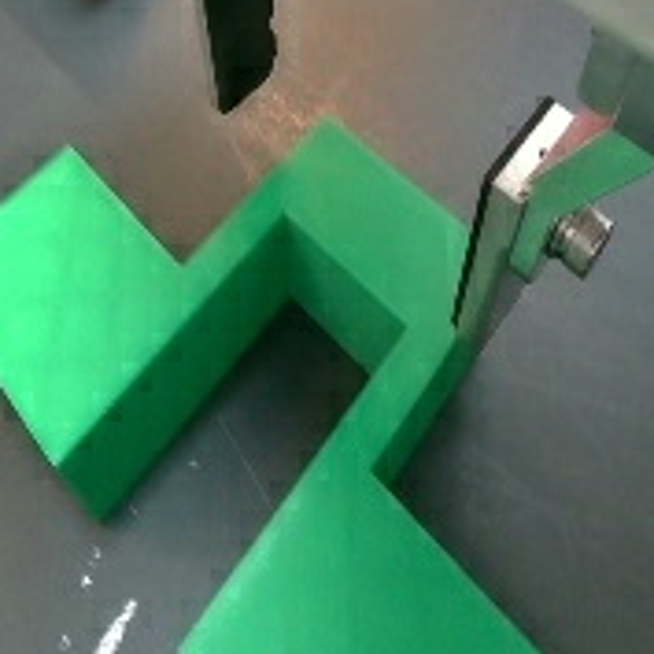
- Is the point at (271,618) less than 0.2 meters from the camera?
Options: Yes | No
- Yes
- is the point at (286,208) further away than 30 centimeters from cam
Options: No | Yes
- No
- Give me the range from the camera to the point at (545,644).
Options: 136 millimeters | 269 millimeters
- 136 millimeters
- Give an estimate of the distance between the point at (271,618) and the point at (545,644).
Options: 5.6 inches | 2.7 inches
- 2.7 inches
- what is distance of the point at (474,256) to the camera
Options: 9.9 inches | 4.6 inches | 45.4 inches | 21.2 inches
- 4.6 inches
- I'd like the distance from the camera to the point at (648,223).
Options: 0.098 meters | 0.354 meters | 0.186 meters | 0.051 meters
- 0.186 meters
